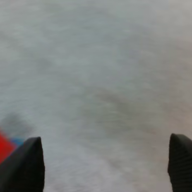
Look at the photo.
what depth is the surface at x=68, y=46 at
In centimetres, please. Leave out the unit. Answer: 37.7
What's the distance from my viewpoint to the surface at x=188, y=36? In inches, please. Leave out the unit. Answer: 15.0
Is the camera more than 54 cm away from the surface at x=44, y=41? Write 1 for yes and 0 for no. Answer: 0
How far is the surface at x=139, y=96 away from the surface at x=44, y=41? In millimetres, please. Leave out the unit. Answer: 163
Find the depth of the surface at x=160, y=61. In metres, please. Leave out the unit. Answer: 0.372
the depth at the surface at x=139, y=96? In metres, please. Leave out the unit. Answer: 0.359
